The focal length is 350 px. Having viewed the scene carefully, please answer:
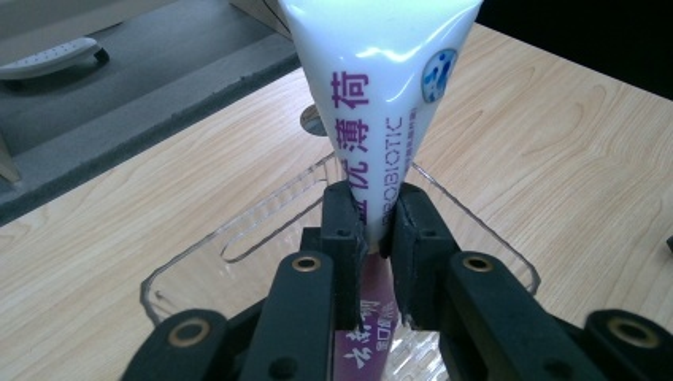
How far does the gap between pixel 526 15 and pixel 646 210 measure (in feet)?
3.01

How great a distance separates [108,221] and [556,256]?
13.15 inches

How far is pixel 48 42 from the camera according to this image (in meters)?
1.00

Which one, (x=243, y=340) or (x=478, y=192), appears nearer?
(x=243, y=340)

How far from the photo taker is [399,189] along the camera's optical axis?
91mm

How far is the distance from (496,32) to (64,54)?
5.540ft

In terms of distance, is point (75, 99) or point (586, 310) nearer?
point (586, 310)

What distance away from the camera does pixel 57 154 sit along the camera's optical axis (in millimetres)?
1215

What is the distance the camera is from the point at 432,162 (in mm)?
291

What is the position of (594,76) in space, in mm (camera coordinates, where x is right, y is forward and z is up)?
(265, 351, 117)

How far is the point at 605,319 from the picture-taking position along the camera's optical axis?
0.06m

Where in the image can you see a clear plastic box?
(238,254)

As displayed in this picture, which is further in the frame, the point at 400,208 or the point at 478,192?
the point at 478,192

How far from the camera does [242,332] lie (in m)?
0.07

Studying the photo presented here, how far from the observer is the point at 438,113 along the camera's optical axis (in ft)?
1.08

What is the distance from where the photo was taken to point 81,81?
4.855 ft

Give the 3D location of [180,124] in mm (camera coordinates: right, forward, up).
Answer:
(-591, 1294, 249)

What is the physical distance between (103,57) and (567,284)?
192.1 cm
